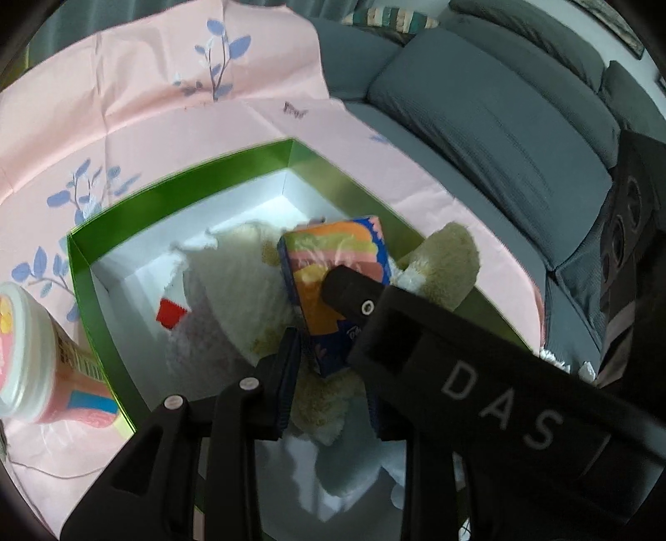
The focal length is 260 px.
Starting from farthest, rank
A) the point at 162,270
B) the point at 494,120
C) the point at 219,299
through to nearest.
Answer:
the point at 494,120 > the point at 162,270 > the point at 219,299

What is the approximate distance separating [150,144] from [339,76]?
1.655 ft

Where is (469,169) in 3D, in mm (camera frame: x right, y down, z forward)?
(313, -236, 493)

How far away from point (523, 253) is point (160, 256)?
1.981ft

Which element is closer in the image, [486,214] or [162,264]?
[162,264]

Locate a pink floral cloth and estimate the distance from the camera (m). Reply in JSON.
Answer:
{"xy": [166, 104], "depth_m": 0.310}

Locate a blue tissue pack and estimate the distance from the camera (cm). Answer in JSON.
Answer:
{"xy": [331, 263], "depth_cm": 11.7}

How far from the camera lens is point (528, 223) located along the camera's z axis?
45.0 centimetres

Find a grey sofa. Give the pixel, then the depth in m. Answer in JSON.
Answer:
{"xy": [499, 125], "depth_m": 0.423}

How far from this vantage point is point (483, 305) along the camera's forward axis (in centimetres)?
16.6

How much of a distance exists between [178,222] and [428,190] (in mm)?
370

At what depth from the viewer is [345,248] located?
0.121 meters

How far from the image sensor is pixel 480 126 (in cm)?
44.3

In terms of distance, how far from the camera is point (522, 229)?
0.468 meters

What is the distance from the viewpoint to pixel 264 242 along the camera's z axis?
125 mm

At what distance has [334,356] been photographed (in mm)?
115

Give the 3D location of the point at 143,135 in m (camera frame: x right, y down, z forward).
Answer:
(-0.283, -0.206, 0.261)

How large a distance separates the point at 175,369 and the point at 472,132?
2.122 feet

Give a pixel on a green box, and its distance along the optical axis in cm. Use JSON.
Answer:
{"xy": [187, 174], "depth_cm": 15.1}

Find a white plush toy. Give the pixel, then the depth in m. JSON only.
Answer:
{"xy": [233, 291], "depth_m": 0.109}

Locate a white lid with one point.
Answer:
(25, 353)

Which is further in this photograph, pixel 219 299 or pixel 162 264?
pixel 162 264

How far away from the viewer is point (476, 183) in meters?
0.502
